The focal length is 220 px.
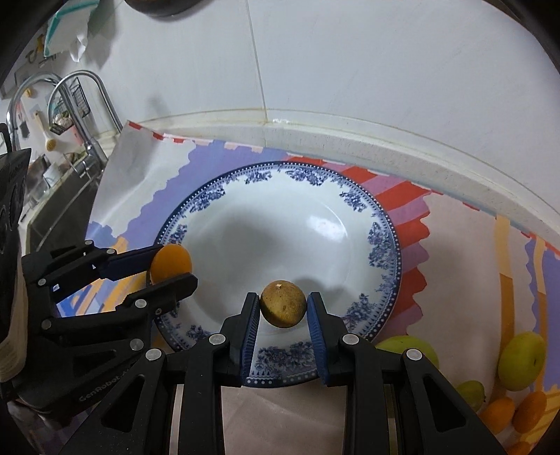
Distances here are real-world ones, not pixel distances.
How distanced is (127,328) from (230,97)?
28.5 cm

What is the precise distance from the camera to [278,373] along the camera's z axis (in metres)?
0.114

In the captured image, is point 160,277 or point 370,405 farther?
point 160,277

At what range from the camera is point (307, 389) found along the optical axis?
0.374ft

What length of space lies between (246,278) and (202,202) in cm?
10.2

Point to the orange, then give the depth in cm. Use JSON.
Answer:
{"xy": [170, 262], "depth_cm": 14.5}

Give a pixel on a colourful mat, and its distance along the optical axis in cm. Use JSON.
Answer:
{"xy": [454, 245], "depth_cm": 16.0}

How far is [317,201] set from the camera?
204 mm

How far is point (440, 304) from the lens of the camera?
0.133 metres

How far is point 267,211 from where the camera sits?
0.204m

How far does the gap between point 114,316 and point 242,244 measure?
122 millimetres

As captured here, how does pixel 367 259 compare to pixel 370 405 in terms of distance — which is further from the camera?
pixel 367 259

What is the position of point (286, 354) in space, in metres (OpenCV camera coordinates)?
(0.002, 0.071, 0.122)

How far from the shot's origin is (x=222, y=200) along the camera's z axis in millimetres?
218

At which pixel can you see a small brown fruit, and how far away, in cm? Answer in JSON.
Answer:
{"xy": [283, 303], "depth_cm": 11.3}

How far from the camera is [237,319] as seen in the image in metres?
0.092

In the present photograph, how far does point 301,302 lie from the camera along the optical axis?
0.116 metres

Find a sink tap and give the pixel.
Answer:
[75,114]

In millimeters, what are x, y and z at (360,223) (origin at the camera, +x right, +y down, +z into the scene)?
(67, -15, 178)

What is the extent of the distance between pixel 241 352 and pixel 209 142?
0.986ft

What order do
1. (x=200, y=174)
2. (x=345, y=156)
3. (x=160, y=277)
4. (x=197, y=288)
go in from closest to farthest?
1. (x=160, y=277)
2. (x=197, y=288)
3. (x=345, y=156)
4. (x=200, y=174)
